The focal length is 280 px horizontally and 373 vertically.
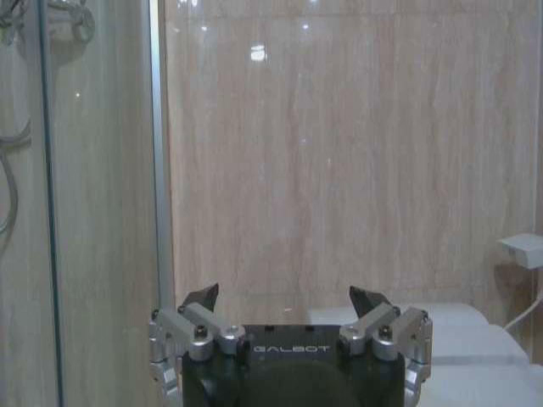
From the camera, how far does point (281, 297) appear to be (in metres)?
0.765

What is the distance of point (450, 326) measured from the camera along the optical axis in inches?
21.61

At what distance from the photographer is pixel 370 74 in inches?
30.42

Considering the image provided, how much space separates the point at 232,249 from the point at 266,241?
3.75 inches

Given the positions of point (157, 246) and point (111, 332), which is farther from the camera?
point (157, 246)

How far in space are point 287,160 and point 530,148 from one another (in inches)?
27.32

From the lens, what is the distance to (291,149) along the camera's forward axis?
2.527 feet

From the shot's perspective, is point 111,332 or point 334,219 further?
point 334,219

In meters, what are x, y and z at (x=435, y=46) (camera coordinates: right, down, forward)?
(0.461, -0.348, 0.770)

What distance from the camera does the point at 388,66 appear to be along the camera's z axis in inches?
30.41

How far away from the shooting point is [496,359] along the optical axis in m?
0.456

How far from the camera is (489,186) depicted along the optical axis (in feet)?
2.555

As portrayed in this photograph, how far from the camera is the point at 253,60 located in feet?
2.513

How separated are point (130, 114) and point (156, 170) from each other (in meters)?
0.123

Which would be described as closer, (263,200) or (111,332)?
(111,332)

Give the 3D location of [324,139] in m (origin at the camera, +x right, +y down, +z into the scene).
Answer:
(0.145, -0.148, 0.772)

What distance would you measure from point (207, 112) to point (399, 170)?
0.554 m

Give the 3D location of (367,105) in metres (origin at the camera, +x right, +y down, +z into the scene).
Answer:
(0.268, -0.221, 0.775)

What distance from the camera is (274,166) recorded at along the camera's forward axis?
30.27 inches

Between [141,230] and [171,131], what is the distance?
0.218 metres

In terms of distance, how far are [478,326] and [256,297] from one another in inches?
19.89
